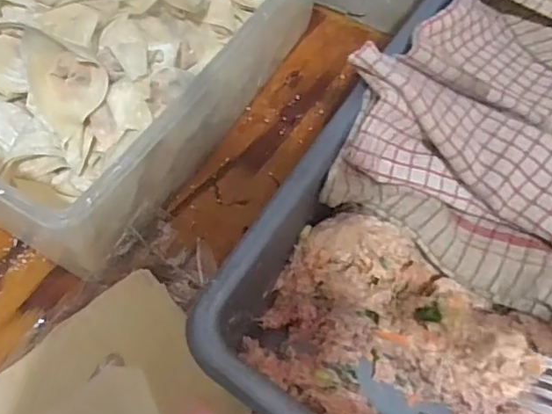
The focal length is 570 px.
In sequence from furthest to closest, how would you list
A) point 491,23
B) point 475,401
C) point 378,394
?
point 491,23
point 378,394
point 475,401

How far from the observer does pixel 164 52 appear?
436 millimetres

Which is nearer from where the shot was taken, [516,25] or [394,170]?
[394,170]

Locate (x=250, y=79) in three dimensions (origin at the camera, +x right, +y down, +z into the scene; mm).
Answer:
(-24, -108, 478)

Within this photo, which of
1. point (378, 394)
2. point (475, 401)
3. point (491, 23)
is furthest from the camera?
point (491, 23)

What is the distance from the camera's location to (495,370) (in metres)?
0.22

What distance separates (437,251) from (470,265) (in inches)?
0.90

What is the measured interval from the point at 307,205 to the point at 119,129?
142 millimetres

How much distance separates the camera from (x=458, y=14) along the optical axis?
41.8 cm

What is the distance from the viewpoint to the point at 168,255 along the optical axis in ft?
1.35

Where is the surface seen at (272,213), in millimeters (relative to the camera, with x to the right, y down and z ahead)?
(-4, 3, 321)

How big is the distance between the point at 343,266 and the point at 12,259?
24.5cm

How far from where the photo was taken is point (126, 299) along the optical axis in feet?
1.30

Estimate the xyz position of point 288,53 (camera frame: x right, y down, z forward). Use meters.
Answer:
(0.009, -0.146, 0.541)

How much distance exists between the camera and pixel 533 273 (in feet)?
1.20

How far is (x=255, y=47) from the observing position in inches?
17.27

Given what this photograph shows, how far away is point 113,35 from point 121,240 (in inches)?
6.62

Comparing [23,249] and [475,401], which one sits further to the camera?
[23,249]

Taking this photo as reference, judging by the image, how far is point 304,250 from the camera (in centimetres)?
35.6

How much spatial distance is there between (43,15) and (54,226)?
0.678 feet

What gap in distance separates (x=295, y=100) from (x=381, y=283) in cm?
21.4

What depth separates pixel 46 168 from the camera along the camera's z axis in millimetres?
412

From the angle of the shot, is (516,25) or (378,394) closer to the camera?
(378,394)
